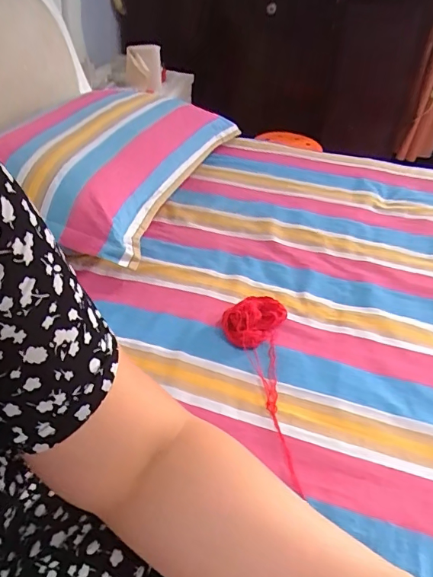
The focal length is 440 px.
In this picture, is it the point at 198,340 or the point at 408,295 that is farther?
the point at 408,295

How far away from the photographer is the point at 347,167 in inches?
43.95

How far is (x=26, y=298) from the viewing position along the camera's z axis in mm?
239

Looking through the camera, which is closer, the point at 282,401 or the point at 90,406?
the point at 90,406

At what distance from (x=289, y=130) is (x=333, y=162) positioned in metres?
0.63

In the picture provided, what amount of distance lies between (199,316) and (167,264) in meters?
0.14

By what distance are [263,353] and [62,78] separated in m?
1.09

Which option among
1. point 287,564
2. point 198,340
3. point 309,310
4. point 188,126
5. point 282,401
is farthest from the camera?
point 188,126

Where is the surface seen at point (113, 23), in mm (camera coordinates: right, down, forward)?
(-467, -1202, 1988)

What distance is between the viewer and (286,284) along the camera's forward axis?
2.526ft

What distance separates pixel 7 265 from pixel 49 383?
73mm

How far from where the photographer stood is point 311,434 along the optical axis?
0.55 meters

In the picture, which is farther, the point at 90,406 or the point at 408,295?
the point at 408,295

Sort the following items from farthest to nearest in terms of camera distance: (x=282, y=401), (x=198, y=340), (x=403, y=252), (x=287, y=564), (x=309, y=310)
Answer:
(x=403, y=252)
(x=309, y=310)
(x=198, y=340)
(x=282, y=401)
(x=287, y=564)

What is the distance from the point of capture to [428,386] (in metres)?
0.61

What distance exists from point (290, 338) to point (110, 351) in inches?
16.96

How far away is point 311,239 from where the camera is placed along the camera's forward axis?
2.917 ft

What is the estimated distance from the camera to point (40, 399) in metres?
0.26

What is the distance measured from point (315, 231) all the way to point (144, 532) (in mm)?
729

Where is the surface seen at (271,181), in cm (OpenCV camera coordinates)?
(13.0, -25.6, 105.2)

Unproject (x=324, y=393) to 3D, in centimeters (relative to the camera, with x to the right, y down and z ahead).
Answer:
(14.5, 14.1, 59.1)

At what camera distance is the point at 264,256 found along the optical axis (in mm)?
833

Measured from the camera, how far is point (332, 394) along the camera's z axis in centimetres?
59.0
